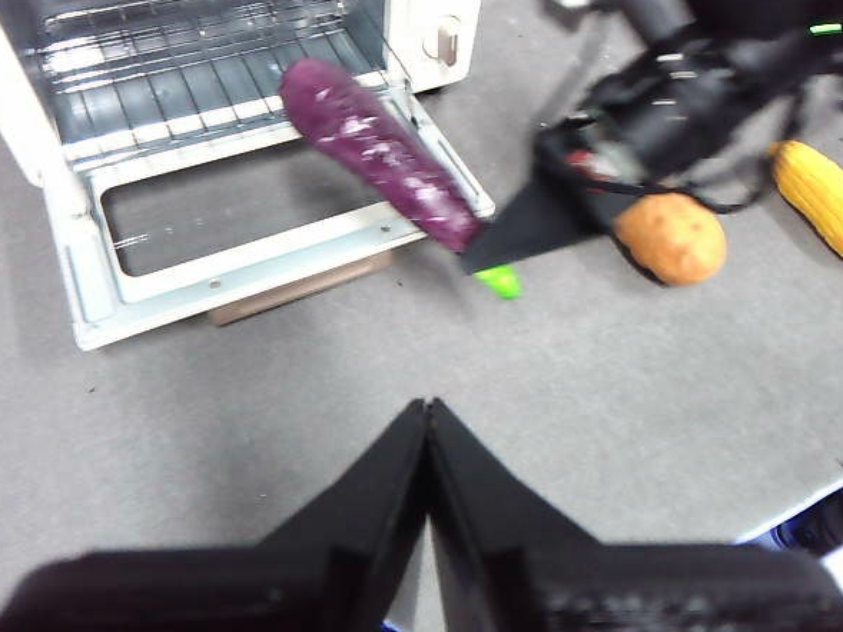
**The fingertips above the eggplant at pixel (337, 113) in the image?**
No

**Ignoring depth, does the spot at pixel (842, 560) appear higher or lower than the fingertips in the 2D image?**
Lower

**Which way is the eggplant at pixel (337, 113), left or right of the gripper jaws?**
Left

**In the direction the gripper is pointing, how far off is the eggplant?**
29.4cm

